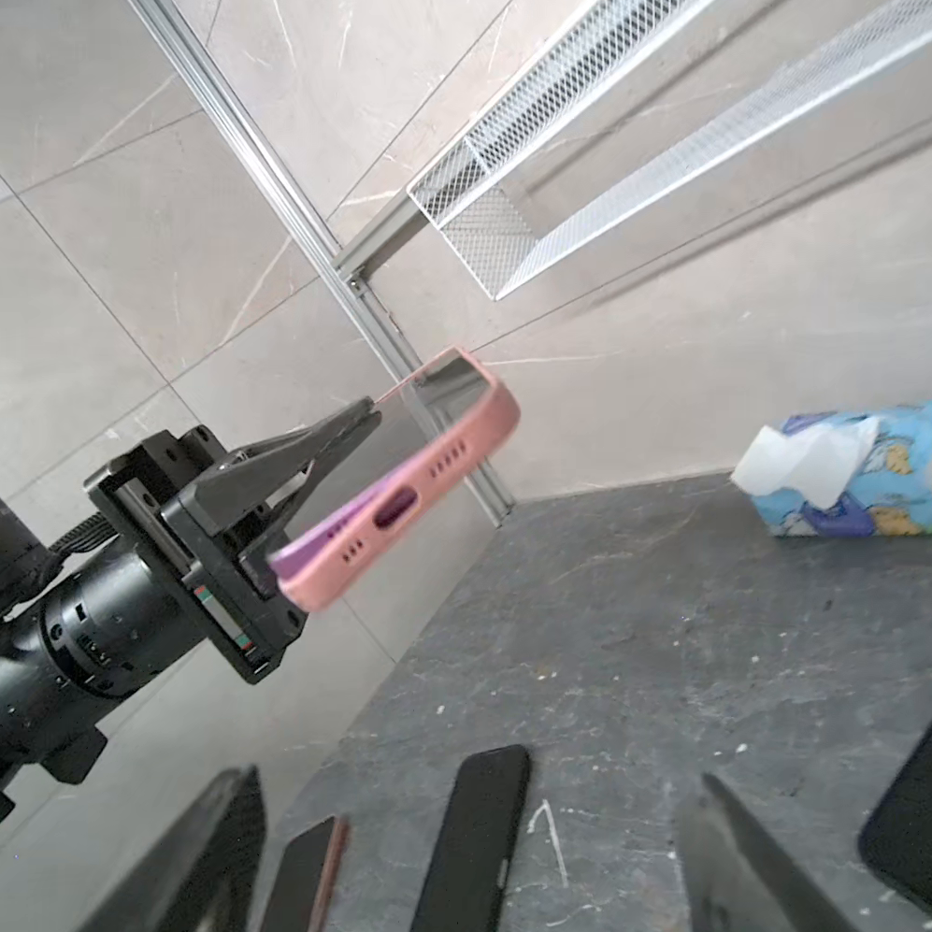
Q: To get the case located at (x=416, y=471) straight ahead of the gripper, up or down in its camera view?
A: Up.
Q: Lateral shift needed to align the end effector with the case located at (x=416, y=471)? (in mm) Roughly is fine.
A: 10 mm to the left.
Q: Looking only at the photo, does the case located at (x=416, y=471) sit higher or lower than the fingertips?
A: Higher.
